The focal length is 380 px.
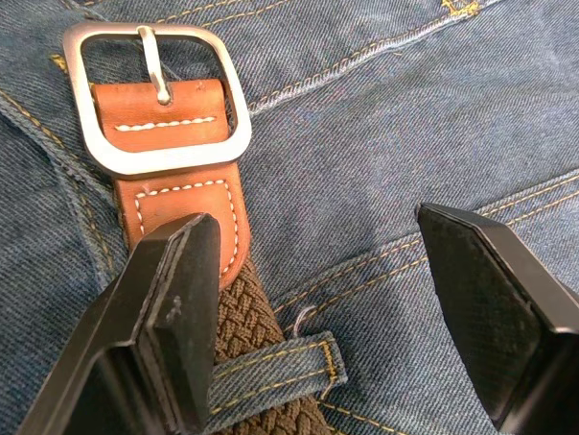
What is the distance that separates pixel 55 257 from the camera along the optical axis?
0.09m

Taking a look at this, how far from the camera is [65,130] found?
9.9 cm

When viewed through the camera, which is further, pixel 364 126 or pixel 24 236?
pixel 364 126

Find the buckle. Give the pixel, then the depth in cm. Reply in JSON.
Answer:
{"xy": [152, 94], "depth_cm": 10.0}

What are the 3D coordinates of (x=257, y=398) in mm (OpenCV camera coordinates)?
(-7, 42, 87)

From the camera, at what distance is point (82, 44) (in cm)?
9.7

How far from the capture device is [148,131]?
0.10 metres

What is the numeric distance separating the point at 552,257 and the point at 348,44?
0.11 metres

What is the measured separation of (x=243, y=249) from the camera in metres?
0.10

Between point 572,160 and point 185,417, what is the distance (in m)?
0.16

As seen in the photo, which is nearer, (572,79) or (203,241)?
(203,241)

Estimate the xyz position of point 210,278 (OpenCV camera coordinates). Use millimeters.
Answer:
(-19, 15, 90)

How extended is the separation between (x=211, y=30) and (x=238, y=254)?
0.08 m

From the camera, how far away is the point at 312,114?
0.13 m

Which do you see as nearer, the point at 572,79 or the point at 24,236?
the point at 24,236

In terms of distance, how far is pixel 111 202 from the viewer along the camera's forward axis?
0.10m

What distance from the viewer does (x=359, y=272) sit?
114 millimetres

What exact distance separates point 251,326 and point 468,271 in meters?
0.05
